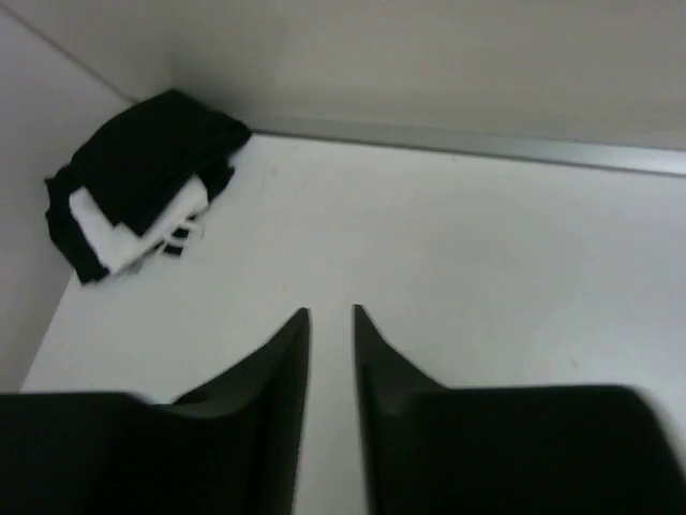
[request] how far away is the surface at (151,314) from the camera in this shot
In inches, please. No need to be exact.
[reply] 21 inches
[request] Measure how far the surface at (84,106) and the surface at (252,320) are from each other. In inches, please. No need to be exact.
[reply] 19 inches
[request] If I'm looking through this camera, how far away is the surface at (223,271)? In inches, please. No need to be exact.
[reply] 19 inches
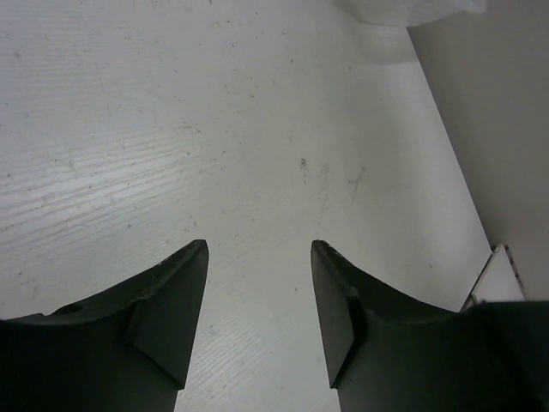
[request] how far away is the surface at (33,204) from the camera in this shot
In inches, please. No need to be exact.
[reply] 7 inches
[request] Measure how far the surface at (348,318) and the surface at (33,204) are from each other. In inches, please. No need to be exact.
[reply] 7 inches
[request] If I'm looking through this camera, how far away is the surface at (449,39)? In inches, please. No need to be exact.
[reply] 22 inches
